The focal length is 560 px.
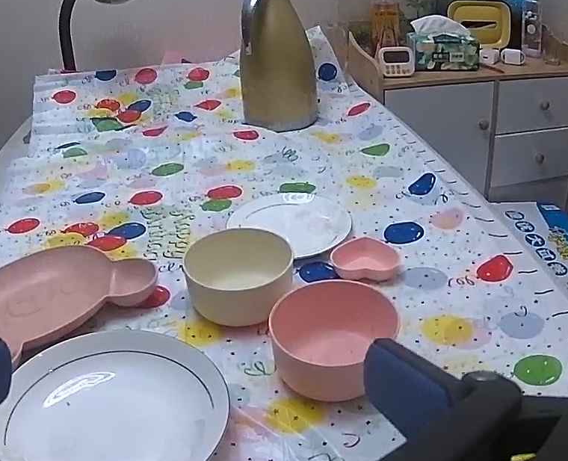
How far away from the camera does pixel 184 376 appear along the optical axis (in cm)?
46.9

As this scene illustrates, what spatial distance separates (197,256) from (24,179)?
18.52 inches

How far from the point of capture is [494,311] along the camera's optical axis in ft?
1.781

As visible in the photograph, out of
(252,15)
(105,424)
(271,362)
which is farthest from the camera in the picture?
(252,15)

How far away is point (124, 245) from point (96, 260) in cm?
7.1

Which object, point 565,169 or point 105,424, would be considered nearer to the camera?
point 105,424

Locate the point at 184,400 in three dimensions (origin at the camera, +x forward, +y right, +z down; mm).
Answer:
(451, -81, 145)

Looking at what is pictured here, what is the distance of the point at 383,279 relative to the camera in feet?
1.969

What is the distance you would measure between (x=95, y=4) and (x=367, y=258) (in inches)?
38.65

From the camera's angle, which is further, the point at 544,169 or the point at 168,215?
the point at 544,169

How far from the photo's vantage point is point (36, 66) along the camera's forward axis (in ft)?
4.086

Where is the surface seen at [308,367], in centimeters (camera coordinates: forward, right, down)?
(42.6, 2.1, 10.7)

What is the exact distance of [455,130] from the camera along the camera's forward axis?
3.975 ft

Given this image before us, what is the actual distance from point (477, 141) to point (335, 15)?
1.573 feet

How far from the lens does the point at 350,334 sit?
0.517 meters

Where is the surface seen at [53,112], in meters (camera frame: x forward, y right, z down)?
(1.058, -0.470, -0.244)

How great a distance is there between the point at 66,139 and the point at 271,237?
62.2 centimetres

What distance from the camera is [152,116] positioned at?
1.074 metres

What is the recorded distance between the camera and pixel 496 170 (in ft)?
4.232

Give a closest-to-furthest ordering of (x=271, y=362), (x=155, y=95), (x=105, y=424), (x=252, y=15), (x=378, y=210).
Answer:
1. (x=105, y=424)
2. (x=271, y=362)
3. (x=378, y=210)
4. (x=252, y=15)
5. (x=155, y=95)

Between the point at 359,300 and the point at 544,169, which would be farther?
the point at 544,169

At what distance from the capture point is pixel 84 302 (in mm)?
580

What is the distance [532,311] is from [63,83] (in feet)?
3.292
